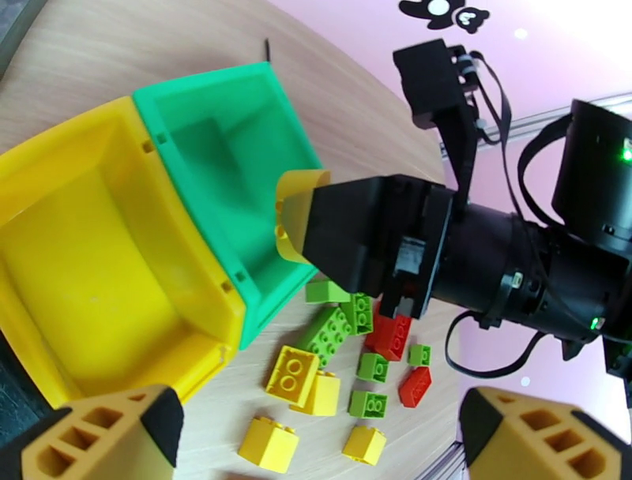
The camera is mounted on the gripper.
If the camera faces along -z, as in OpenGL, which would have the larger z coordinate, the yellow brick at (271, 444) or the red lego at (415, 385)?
the yellow brick
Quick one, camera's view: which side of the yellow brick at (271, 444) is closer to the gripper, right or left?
right
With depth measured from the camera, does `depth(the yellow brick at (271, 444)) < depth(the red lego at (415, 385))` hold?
yes
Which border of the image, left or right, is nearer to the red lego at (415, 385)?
right
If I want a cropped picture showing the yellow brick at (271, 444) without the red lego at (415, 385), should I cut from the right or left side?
right
